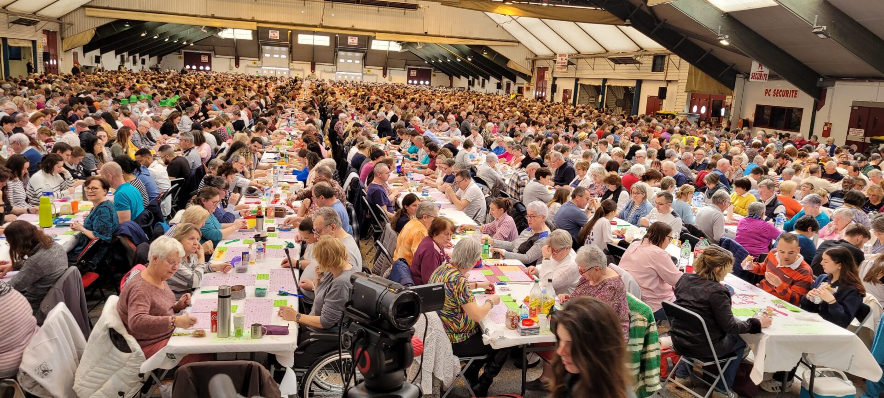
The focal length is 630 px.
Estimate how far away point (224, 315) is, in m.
3.689
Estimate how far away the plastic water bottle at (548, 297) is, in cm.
441.0
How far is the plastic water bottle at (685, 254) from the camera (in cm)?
592.6
